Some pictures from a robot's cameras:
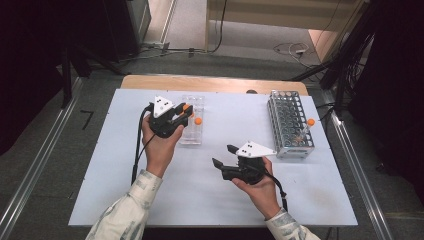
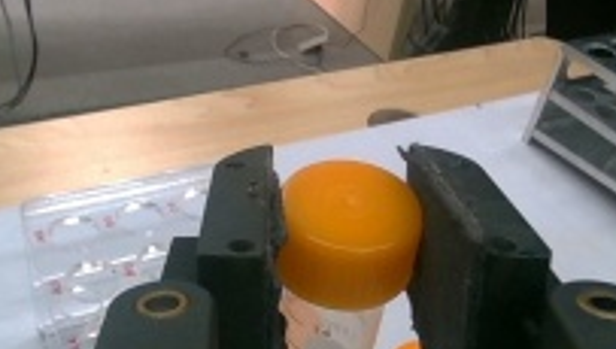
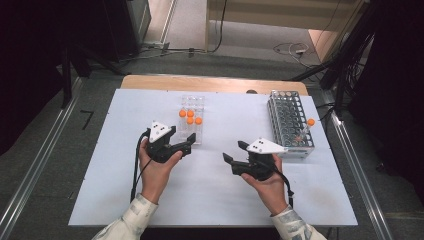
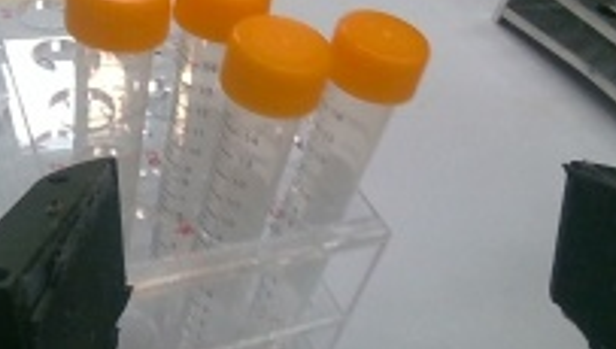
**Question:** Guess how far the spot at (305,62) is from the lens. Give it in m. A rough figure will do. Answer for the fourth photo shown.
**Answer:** About 0.12 metres.

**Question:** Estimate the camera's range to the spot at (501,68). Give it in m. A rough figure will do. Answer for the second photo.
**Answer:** It's 0.58 metres away.

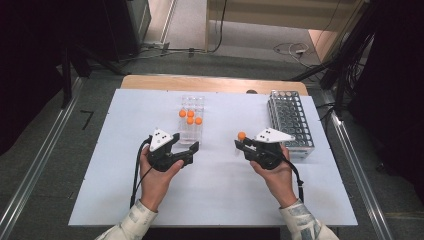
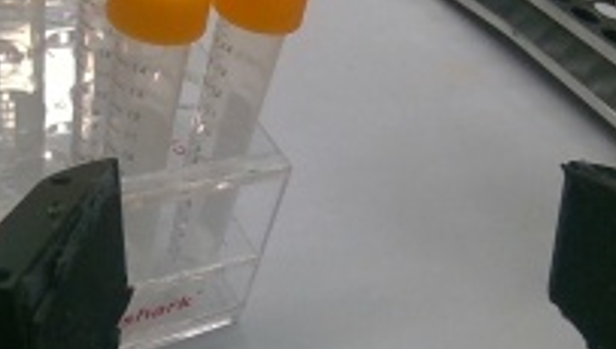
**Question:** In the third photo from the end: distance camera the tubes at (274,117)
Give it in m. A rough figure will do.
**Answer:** Maybe 0.13 metres.

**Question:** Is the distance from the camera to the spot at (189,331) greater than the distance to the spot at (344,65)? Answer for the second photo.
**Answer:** no

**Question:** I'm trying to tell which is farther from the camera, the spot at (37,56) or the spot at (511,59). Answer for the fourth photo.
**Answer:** I think the spot at (511,59).

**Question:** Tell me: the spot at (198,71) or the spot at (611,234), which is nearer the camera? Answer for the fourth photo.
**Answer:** The closer one is the spot at (611,234).

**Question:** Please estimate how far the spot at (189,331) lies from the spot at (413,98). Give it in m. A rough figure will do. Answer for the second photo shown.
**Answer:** I get 0.47 metres.

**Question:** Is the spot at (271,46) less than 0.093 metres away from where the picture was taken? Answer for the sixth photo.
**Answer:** no

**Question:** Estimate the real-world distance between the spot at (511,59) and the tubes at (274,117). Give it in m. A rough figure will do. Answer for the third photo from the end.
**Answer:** It's about 0.33 metres.

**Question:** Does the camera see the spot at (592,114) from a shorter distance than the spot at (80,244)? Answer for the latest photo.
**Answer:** no

